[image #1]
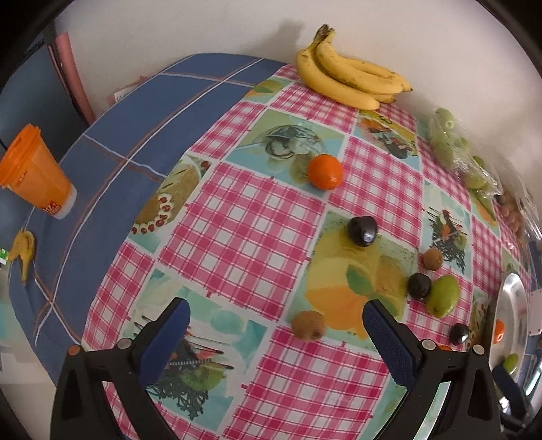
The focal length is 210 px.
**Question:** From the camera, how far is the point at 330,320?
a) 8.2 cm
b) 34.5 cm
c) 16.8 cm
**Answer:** c) 16.8 cm

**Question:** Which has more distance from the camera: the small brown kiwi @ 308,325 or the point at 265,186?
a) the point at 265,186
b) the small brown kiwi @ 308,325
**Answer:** a) the point at 265,186

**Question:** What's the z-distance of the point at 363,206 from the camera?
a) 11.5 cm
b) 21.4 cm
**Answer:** b) 21.4 cm

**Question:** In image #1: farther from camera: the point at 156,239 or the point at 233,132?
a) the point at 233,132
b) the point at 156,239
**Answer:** a) the point at 233,132

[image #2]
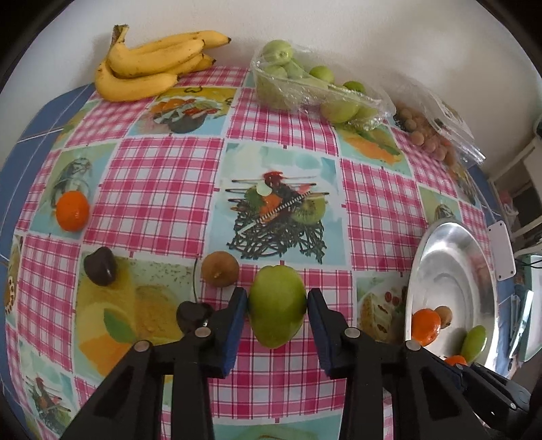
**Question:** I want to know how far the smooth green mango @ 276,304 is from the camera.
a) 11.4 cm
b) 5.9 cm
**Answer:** a) 11.4 cm

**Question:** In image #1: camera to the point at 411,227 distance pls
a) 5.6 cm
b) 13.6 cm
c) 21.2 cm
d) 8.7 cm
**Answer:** c) 21.2 cm

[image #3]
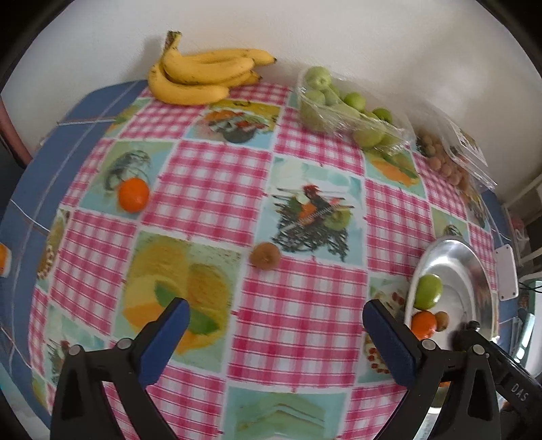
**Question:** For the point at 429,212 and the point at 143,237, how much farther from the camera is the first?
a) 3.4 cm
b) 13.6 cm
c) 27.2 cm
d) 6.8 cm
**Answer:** d) 6.8 cm

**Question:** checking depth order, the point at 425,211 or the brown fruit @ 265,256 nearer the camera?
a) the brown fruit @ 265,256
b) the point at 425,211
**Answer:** a) the brown fruit @ 265,256

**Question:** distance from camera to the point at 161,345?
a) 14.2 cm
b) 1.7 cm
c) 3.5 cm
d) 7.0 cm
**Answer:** d) 7.0 cm

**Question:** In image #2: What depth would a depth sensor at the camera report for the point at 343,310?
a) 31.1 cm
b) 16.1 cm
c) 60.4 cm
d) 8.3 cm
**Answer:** b) 16.1 cm

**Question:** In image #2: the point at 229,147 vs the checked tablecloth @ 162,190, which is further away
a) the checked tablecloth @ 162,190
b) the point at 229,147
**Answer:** b) the point at 229,147

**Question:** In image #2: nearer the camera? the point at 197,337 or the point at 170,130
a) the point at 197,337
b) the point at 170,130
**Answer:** a) the point at 197,337

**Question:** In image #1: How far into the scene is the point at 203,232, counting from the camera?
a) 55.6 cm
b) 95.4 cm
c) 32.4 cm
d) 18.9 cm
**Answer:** d) 18.9 cm

